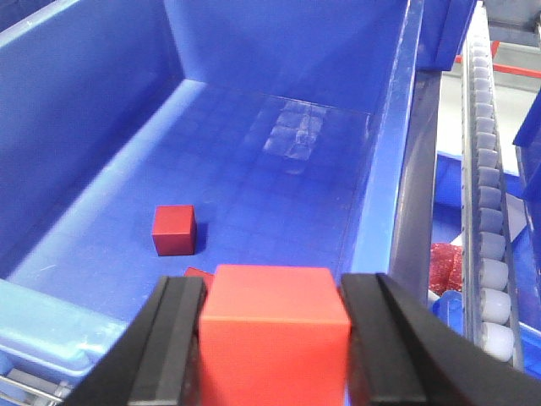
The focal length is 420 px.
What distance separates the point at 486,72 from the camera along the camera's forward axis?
70.8 cm

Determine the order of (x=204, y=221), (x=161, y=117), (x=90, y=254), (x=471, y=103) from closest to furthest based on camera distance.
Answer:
(x=90, y=254)
(x=204, y=221)
(x=161, y=117)
(x=471, y=103)

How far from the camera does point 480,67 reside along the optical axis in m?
0.714

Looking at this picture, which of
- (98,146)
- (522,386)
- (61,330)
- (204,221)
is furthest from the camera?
(98,146)

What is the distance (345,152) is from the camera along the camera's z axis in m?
0.533

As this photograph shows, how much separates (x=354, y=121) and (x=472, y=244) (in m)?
0.220

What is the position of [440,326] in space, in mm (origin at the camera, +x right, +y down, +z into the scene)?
(34, 27, 84)

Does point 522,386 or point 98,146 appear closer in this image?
point 522,386

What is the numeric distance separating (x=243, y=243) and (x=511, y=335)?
26.2 cm

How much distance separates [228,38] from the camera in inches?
22.95

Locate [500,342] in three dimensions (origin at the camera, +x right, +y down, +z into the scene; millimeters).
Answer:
(205, 137, 377)

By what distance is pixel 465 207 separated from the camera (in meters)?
0.517

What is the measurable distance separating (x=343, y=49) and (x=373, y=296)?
1.615 feet

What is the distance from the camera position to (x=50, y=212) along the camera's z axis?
449 mm

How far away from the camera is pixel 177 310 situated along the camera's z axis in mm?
96

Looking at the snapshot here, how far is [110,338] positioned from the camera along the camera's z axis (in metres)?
0.184

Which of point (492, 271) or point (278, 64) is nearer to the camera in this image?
point (492, 271)

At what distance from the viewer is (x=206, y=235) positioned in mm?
435

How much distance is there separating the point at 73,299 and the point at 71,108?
0.203m

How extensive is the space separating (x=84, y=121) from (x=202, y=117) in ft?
0.512

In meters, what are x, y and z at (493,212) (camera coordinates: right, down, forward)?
(0.255, 0.027, 0.484)

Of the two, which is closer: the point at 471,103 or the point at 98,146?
the point at 98,146

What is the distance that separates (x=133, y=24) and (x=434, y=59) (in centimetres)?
43.1
